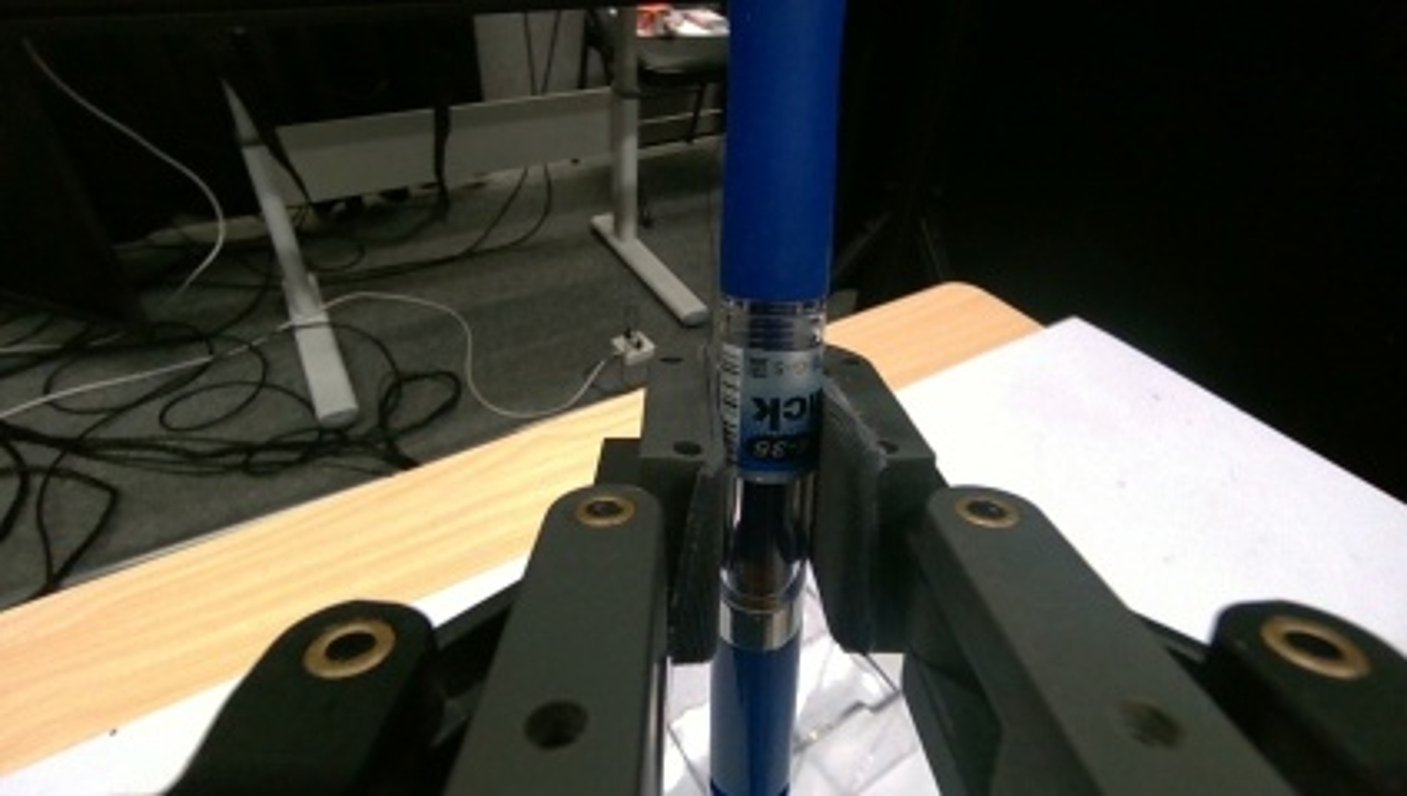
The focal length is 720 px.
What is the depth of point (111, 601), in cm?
32.6
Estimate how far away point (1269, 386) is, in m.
0.843
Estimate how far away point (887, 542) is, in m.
0.083
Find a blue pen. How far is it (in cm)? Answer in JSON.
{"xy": [768, 91], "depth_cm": 8.5}
